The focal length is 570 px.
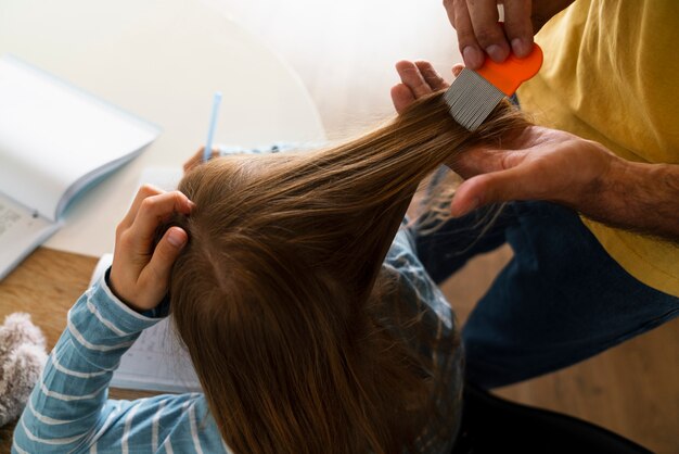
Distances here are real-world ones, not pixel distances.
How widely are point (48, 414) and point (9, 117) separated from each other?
0.46 metres

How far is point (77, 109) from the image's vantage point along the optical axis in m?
0.88

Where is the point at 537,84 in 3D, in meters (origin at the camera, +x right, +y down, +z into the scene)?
(0.27, -0.20, 0.79)

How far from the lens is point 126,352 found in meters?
0.71

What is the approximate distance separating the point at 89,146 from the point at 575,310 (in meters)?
0.77

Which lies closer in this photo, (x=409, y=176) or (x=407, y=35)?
(x=409, y=176)

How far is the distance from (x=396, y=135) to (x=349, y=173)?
7 centimetres

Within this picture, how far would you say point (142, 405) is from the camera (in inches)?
26.1

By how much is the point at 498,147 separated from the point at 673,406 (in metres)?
1.18

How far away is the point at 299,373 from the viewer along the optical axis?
1.87 ft

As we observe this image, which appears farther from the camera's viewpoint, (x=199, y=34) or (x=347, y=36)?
(x=347, y=36)

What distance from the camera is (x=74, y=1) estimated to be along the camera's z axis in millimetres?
1008

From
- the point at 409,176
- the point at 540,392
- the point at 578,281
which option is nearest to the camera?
the point at 409,176

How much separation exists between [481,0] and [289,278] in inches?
14.9

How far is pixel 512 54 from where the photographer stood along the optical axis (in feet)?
2.04

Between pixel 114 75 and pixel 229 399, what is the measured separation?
610 mm

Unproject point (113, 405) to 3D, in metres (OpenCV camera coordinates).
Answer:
(-0.27, 0.21, 0.67)

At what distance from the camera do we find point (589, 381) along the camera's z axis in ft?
4.76

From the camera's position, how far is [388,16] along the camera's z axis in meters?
1.91

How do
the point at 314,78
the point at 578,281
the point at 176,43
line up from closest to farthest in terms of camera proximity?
the point at 578,281
the point at 176,43
the point at 314,78

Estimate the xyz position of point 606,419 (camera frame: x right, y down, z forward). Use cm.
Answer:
(67, 48, 141)

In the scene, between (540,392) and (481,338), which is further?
(540,392)

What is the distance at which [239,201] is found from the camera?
22.1 inches
